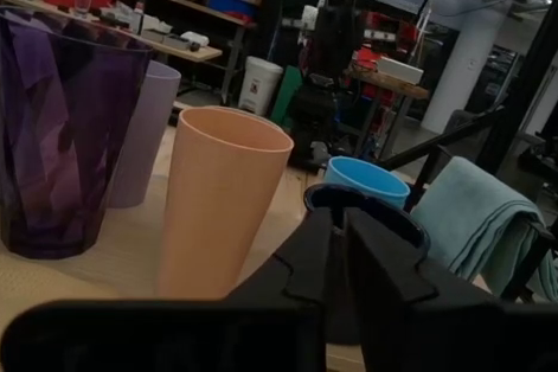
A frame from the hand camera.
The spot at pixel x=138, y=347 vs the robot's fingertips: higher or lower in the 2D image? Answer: lower
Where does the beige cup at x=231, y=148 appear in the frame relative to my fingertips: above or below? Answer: above
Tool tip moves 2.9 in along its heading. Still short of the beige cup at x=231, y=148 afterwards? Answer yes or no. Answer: yes
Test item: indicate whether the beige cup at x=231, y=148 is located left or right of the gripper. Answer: left
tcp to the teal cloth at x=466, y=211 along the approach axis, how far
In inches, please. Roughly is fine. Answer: approx. 7 in
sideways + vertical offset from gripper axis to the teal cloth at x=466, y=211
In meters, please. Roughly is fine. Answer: 0.12 m right and 0.09 m down
